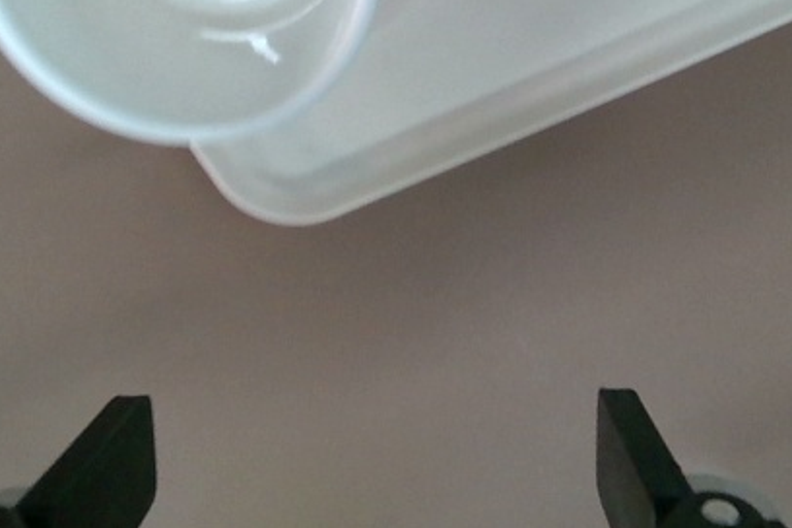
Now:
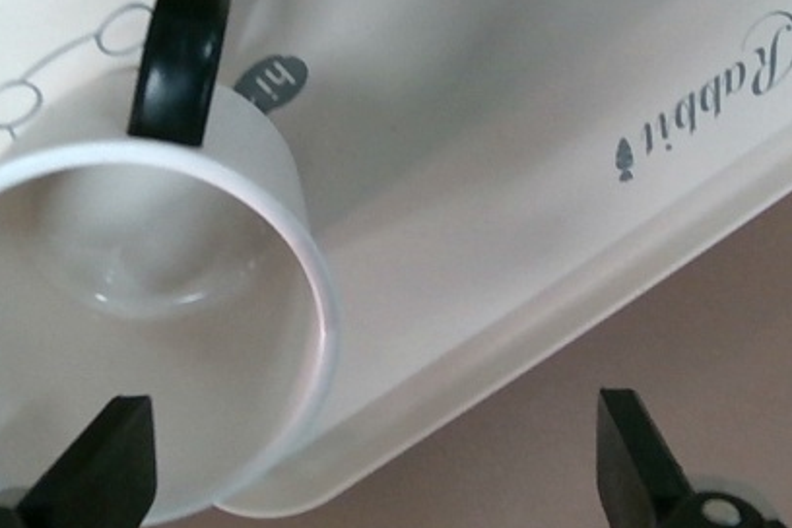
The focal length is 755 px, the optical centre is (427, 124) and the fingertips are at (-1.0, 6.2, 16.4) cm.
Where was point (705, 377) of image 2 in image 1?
[698, 184]
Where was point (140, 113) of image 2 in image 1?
out of view
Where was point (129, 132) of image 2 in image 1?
out of view
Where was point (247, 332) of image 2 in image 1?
[283, 25]
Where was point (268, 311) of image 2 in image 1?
[307, 8]
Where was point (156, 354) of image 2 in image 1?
[196, 32]
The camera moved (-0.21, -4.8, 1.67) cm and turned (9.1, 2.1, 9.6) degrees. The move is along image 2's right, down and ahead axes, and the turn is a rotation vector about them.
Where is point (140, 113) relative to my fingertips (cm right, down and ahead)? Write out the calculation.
Match in image 1: out of view, so can't triangulate
Depth ≈ 15.9 cm
Right of the camera = (x − centre x) × depth ÷ focal length = (140 − 427) × 15.9 ÷ 755 = -6.0 cm
Down from the camera = (y − centre y) × depth ÷ focal length = (113 − 124) × 15.9 ÷ 755 = -0.2 cm
Offset = (right, down, depth) − fingertips = (-6.0, -0.2, 15.9) − (-1.0, 6.2, 16.4) = (-5.0, -6.4, -0.5) cm
Between the fingers? no
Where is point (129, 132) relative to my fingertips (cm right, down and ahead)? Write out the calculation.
Match in image 1: out of view, so can't triangulate
Depth ≈ 15.9 cm
Right of the camera = (x − centre x) × depth ÷ focal length = (129 − 427) × 15.9 ÷ 755 = -6.3 cm
Down from the camera = (y − centre y) × depth ÷ focal length = (132 − 124) × 15.9 ÷ 755 = 0.2 cm
Offset = (right, down, depth) − fingertips = (-6.3, 0.2, 15.9) − (-1.0, 6.2, 16.4) = (-5.3, -6.0, -0.5) cm
Between the fingers? no
